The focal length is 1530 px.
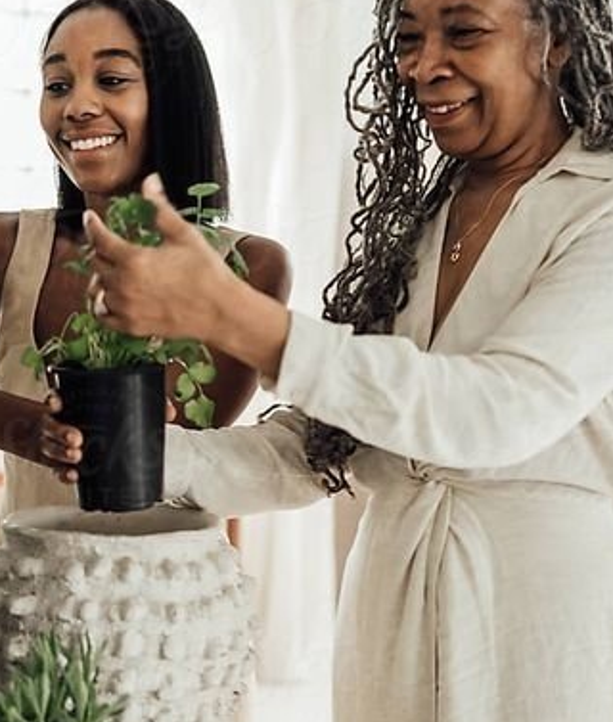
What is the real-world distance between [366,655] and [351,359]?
0.37 m

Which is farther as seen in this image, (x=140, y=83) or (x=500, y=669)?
(x=140, y=83)

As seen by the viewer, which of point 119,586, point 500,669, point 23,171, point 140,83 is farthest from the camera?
point 23,171

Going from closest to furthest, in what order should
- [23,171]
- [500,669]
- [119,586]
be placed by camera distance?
[119,586], [500,669], [23,171]

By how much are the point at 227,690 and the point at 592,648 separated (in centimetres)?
35

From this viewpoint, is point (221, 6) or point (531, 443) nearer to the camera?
point (531, 443)

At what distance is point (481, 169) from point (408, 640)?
1.47ft

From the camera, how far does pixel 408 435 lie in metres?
1.13

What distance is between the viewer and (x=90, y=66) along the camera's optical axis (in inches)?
63.2

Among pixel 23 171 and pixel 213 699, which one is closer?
pixel 213 699

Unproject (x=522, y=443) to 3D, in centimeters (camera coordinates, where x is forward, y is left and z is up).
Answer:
(117, -16, -6)

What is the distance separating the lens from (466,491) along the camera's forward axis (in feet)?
4.36

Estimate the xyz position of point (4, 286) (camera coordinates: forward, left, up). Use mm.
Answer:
(1679, 334, 83)

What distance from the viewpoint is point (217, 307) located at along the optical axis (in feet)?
3.46

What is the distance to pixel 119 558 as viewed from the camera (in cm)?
106

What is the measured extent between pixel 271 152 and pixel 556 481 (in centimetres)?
269

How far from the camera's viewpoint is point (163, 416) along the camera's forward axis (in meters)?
1.14

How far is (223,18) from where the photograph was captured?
3842 mm

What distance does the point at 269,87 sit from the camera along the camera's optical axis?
390cm

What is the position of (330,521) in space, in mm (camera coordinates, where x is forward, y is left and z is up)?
(4188, -65, -440)

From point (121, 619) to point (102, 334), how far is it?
0.68 feet

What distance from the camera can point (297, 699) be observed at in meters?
3.98

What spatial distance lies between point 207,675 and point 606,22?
719 mm
